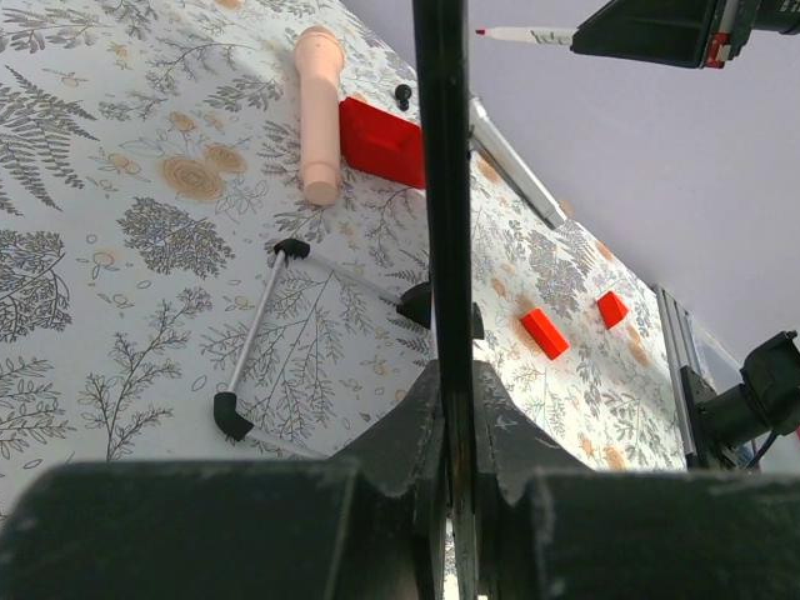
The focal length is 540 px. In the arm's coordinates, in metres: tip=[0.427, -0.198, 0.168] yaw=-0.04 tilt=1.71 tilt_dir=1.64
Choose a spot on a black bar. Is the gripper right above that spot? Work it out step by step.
Black bar: at (451, 281)
Spot straight below the gripper: (240, 572)
Offset right in the picture ≈ -0.038 m (as if seen from straight overhead; perspective puts the point's pixel right of the landing spot)
Offset up in the picture ≈ -0.038 m (as if seen from straight overhead; perspective puts the point's pixel above the landing spot)
Picture right, in the arm's axes = (cos(yaw), sin(yaw)) = (cos(-0.04), sin(-0.04)) = (0.999, -0.040)
Picture up, in the arm's axes = (-sin(yaw), cos(yaw)) = (0.040, 0.999)
Move = offset right × picture right + offset up × picture up = -0.038 × (0.999, -0.040) + (-0.038) × (0.040, 0.999) = (-0.039, -0.036) m
Target = tip + move = (0.427, -0.198) + (-0.039, -0.036) = (0.388, -0.234) m
Distance to move = √((-0.039)² + (-0.036)²) = 0.053 m
Lined up (within 0.02 m)? 0.053 ≥ 0.02, so no
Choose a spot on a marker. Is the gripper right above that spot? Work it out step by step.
Marker: at (555, 36)
Spot straight below the gripper: (240, 572)
Offset right in the picture ≈ 0.035 m
Offset up in the picture ≈ 0.284 m
Picture right, in the arm's axes = (cos(yaw), sin(yaw)) = (cos(-0.04), sin(-0.04)) = (0.999, -0.040)
Picture up, in the arm's axes = (-sin(yaw), cos(yaw)) = (0.040, 0.999)
Move = offset right × picture right + offset up × picture up = 0.035 × (0.999, -0.040) + 0.284 × (0.040, 0.999) = (0.046, 0.282) m
Target = tip + move = (0.427, -0.198) + (0.046, 0.282) = (0.473, 0.084) m
Distance to move = √(0.046² + 0.282²) = 0.286 m
Lined up (within 0.02 m)? 0.286 ≥ 0.02, so no
